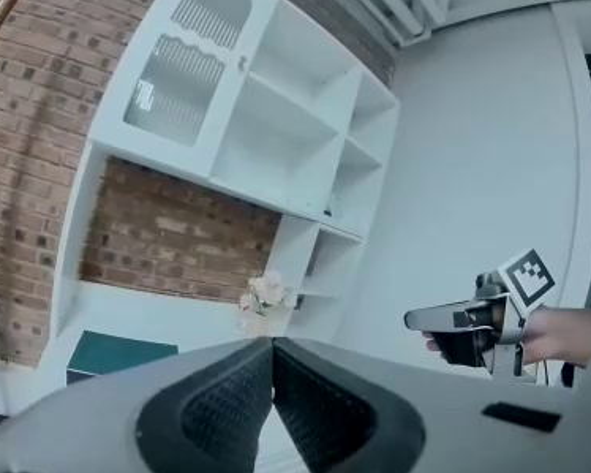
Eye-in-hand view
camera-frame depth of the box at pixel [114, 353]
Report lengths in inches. 16.5 inches
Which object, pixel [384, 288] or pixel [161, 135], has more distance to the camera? Pixel [384, 288]
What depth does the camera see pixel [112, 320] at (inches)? 24.3 inches
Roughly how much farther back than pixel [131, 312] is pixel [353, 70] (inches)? 5.0 inches
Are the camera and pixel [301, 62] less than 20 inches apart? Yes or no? No
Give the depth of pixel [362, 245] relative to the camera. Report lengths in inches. 39.4 inches
